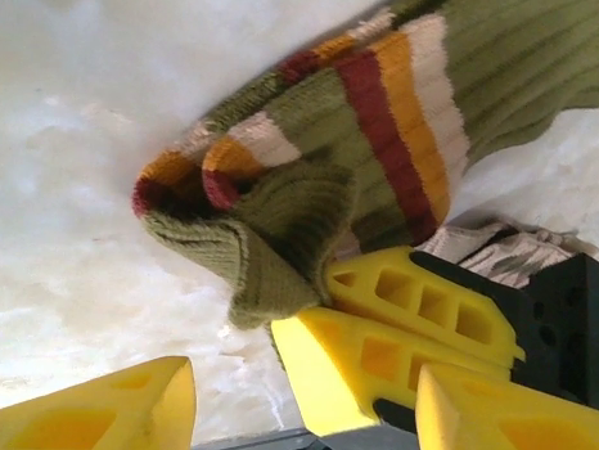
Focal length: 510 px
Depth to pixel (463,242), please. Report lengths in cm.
About 23.2 centimetres.
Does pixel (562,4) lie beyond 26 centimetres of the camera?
No
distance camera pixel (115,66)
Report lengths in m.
That's 0.095 metres.
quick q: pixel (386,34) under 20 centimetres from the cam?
Yes
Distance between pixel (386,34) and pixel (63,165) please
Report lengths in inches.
I'd say 3.1 inches.
